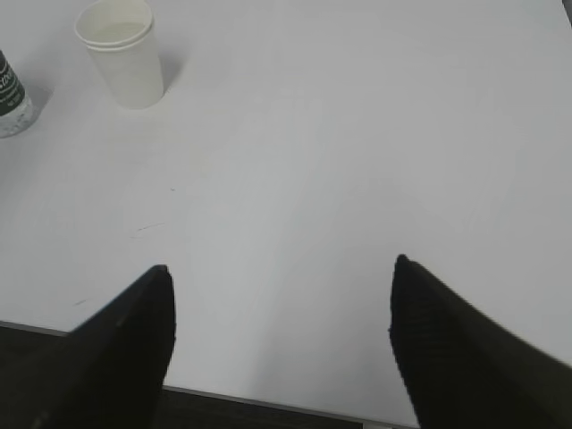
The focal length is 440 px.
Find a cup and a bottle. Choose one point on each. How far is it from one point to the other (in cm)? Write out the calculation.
Cup: pixel (113, 29), depth ≈ 42.2 cm
Bottle: pixel (16, 107), depth ≈ 42.4 cm
Gap across the image ≈ 12.0 cm
Depth gap = 42.4 - 42.2 = 0.2 cm
Straight-line distance = √(gap across the image² + depth gap²) = √(12.0² + 0.2²) = 12.0 cm
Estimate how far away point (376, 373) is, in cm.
31.3
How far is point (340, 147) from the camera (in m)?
0.43
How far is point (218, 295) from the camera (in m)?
0.34
